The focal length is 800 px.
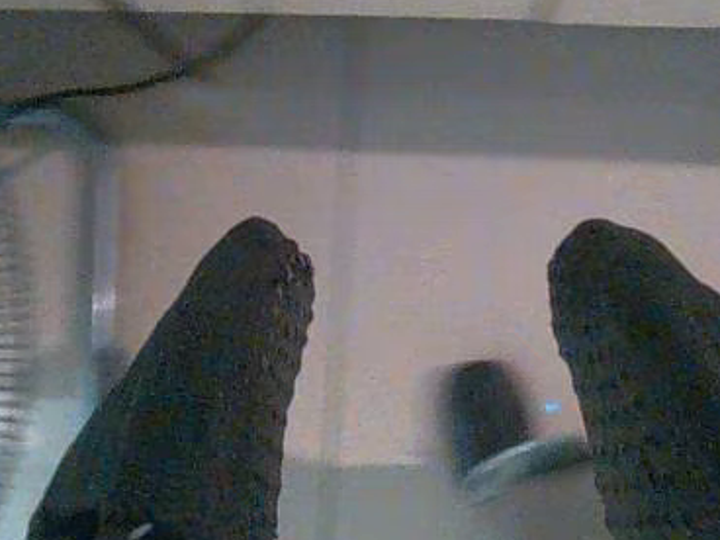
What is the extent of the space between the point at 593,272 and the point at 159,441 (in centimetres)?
5.1

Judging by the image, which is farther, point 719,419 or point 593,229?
point 593,229

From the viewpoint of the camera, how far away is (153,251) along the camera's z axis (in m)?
0.698

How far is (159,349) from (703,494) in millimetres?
49

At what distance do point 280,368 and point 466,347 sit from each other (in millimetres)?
580

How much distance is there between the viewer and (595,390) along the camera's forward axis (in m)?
0.090

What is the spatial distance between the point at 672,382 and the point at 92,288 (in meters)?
0.640

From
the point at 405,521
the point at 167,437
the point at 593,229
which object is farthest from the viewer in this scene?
the point at 405,521

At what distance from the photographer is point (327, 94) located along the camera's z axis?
2.248ft

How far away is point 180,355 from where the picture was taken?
73 millimetres

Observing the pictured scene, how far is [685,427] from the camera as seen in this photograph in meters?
0.069

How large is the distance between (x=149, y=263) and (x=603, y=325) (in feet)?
2.123

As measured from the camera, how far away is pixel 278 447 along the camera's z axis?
3.41 inches

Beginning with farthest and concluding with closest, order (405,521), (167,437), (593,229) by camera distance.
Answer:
(405,521) > (593,229) > (167,437)

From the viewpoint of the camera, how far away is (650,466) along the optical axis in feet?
0.250

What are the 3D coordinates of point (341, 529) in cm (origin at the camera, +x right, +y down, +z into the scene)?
(-1.5, 21.4, 67.4)

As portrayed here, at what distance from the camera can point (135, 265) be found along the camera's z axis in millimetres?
697

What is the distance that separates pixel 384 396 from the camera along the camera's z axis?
0.669m

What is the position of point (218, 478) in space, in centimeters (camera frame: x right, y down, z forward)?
(-1.2, 1.7, 6.6)

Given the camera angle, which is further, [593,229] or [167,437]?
[593,229]

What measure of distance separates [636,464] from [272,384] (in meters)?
0.037

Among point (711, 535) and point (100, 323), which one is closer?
point (711, 535)

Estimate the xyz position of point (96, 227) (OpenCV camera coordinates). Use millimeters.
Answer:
(-223, -36, 671)
